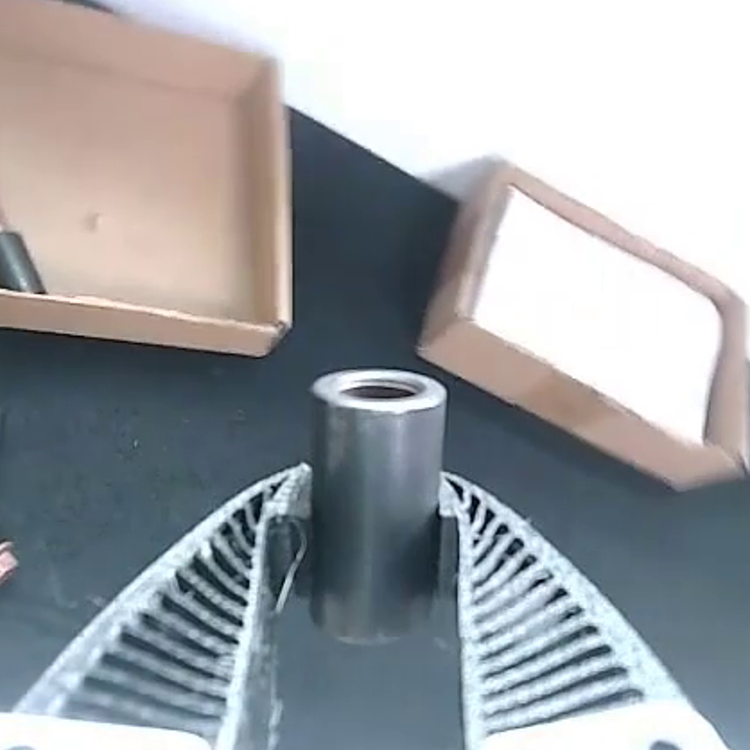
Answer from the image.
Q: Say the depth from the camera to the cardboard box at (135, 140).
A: Maybe 40.1 cm.
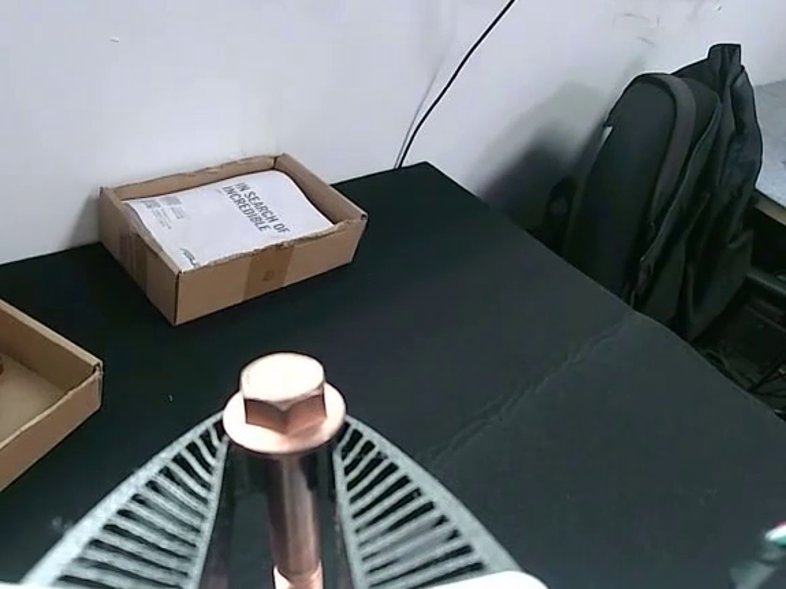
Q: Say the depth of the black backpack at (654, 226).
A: Maybe 85.4 cm.
